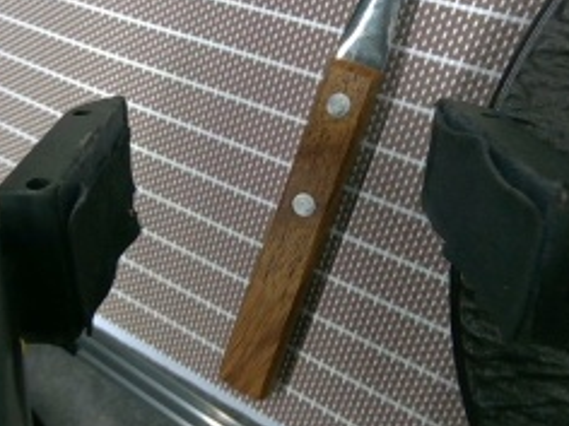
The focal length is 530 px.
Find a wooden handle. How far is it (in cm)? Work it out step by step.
Position in the image: (302, 229)
Edge pixels: (273, 218), (326, 237)
Size in the image = √((326 − 273)² + (237 − 218)²) = 56 px
Physical size ≈ 1.5 cm
Depth = focal length × physical size / size in the image = 530 × 1.5 / 56 = 14.2 cm
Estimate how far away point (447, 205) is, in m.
0.096
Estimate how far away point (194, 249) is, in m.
0.166
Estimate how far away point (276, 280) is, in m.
0.143
